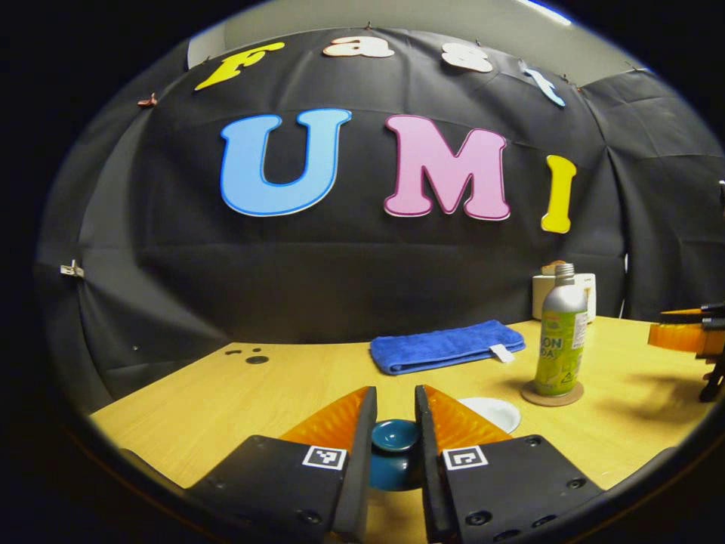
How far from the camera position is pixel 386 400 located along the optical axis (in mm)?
300

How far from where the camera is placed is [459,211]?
555 millimetres

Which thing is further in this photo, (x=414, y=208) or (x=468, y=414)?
(x=414, y=208)

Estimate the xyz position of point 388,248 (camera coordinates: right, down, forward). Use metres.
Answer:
(0.060, -0.064, 0.561)

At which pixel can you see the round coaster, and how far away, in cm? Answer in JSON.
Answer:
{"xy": [550, 401], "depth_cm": 18.9}

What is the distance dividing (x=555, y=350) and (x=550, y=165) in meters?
0.702

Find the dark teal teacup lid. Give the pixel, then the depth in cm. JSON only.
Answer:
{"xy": [393, 444], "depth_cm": 8.8}

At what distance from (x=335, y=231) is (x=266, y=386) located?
1.279ft

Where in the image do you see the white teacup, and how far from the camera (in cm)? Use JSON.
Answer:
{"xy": [496, 413], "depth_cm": 16.3}

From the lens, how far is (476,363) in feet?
1.301

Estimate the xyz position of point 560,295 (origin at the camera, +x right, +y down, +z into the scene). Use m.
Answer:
(0.225, 0.030, 0.207)

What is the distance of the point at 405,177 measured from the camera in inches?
20.48

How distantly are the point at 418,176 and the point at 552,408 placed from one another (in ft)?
1.885

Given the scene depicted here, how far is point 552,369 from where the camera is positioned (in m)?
0.201

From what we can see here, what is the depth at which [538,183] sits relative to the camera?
1.794ft

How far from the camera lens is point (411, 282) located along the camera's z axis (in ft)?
1.919

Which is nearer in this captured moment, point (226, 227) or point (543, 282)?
point (226, 227)

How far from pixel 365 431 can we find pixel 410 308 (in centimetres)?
52.8

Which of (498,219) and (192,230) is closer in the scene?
(192,230)

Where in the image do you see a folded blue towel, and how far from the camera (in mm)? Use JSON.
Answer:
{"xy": [446, 347], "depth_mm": 455}

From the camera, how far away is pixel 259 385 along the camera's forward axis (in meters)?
0.345
